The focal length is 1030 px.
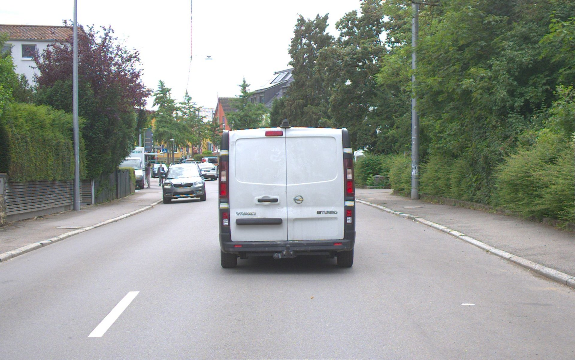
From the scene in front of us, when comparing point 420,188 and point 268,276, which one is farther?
point 420,188

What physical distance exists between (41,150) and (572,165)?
47.2ft

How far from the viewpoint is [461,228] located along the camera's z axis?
21944mm

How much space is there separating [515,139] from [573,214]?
22.4ft

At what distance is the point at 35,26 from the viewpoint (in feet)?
206

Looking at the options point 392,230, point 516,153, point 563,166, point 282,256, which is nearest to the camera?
point 282,256

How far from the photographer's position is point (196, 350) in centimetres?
846

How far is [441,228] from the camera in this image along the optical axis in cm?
2275

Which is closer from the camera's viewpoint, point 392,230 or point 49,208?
point 392,230

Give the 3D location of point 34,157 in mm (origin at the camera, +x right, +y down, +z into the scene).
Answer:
(-6429, -490, 26285)

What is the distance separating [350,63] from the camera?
5639 centimetres

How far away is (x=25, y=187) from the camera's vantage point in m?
26.1

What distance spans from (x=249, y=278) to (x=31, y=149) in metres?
14.0

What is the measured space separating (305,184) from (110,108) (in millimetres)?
26238

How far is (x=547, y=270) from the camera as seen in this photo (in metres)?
14.3

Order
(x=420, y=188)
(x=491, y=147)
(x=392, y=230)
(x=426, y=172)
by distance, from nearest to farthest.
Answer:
(x=392, y=230) → (x=491, y=147) → (x=426, y=172) → (x=420, y=188)

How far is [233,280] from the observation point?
1335 cm

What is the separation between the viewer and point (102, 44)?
38260 mm

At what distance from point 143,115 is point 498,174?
18932 mm

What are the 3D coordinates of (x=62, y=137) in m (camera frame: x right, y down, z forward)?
(-6.45, -1.11, 29.62)

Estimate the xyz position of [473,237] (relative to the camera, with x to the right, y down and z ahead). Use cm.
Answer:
(358, 116, 1962)

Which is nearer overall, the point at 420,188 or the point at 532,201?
the point at 532,201

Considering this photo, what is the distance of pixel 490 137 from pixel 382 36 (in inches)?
1245
